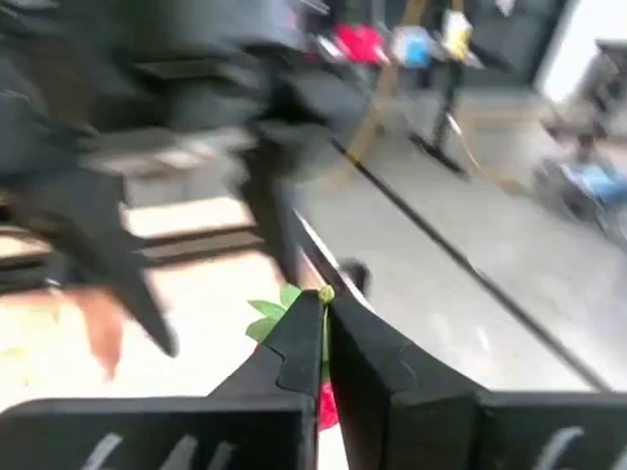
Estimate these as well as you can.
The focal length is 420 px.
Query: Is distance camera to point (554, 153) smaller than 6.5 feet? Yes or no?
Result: No.
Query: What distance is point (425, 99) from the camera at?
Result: 15.7 feet.
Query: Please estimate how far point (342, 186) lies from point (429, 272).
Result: 3.2 feet.
